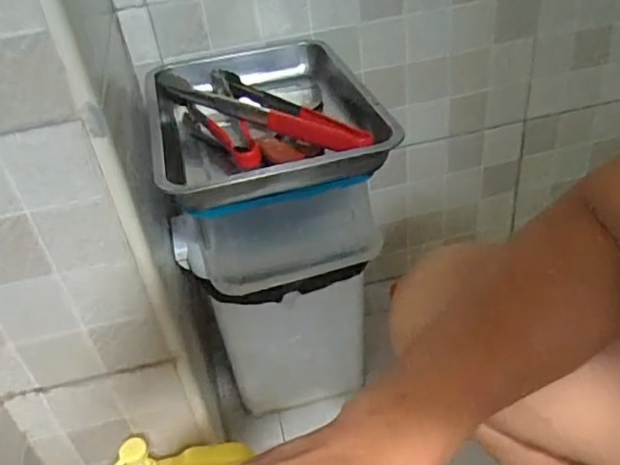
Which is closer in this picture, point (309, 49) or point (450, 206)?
point (309, 49)

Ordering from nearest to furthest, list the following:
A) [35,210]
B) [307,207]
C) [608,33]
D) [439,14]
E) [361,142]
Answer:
[35,210]
[361,142]
[307,207]
[439,14]
[608,33]

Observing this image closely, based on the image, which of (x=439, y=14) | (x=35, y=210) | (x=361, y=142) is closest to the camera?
(x=35, y=210)

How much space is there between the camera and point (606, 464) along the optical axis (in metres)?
0.404

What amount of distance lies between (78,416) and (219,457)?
0.586 feet

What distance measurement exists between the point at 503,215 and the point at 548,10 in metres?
0.390

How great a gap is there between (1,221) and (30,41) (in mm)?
176

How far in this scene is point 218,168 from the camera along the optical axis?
68.6cm

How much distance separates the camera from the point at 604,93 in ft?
3.459

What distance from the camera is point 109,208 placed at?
0.520 meters

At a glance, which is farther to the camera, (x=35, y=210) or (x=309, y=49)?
(x=309, y=49)

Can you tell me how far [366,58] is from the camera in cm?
89.8

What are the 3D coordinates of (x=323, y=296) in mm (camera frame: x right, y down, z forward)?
(20, 91, 805)

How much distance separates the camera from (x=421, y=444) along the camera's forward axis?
0.292 m

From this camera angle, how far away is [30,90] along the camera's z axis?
44.0cm

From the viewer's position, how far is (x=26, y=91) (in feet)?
1.447

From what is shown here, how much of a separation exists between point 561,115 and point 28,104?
92.6cm

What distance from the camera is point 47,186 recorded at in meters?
0.495

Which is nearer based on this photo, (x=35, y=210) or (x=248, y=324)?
(x=35, y=210)

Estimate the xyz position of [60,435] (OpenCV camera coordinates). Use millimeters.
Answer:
(-295, 241, 675)

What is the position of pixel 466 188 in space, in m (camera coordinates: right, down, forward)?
(0.298, -0.084, 1.089)

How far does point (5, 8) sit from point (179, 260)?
40.2cm

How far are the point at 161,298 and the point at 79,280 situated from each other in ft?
0.276
